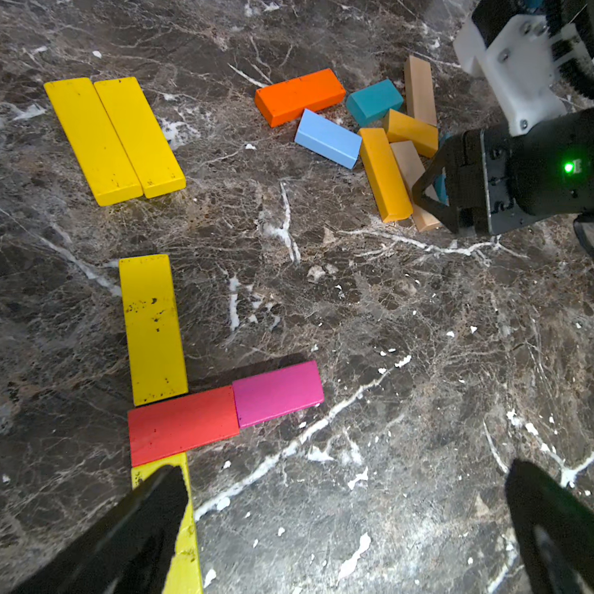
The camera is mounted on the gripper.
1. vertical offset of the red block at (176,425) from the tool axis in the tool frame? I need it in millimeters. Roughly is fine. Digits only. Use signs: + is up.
-73
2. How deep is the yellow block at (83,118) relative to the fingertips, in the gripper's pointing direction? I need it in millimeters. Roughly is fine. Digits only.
201
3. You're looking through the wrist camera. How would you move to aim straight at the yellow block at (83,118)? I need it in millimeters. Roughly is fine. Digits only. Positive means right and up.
[-184, 82]
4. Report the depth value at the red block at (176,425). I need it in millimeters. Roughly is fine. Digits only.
202
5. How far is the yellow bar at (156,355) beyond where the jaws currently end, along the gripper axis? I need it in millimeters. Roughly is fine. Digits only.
107
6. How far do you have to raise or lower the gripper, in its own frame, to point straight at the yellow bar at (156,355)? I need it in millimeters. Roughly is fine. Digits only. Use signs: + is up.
-42
